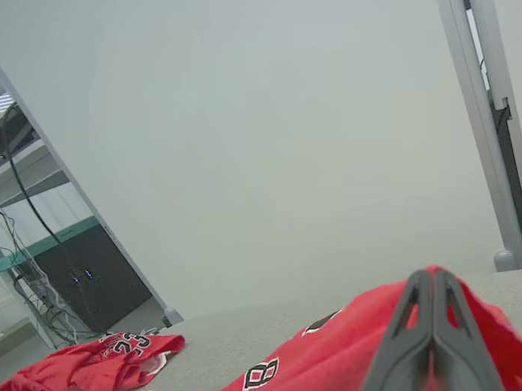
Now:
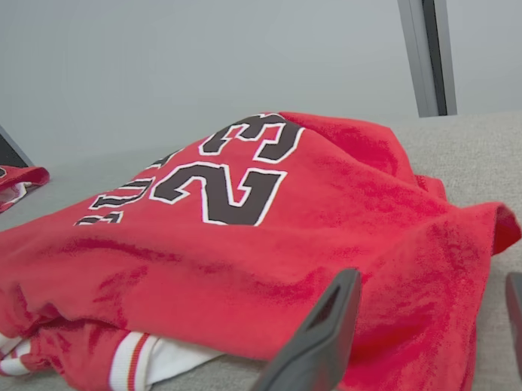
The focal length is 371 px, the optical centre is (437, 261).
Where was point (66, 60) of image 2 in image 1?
[200, 221]
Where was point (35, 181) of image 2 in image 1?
[174, 349]
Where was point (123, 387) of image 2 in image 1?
out of view
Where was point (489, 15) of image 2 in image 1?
out of view
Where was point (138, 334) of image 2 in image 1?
out of view
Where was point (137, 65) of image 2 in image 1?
[256, 222]
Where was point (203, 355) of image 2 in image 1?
out of view
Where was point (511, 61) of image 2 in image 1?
out of view
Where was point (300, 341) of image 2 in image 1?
on the gripper
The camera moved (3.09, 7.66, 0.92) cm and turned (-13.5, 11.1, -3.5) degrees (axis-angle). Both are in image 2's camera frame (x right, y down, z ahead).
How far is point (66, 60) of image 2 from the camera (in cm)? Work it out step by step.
Same point in image 1: (200, 221)
Lens distortion: too large to triangulate
Estimated depth ~ 68.7 cm
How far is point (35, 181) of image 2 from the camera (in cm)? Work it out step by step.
Same point in image 1: (174, 349)
Lens distortion: too large to triangulate
Estimated depth ~ 40.6 cm
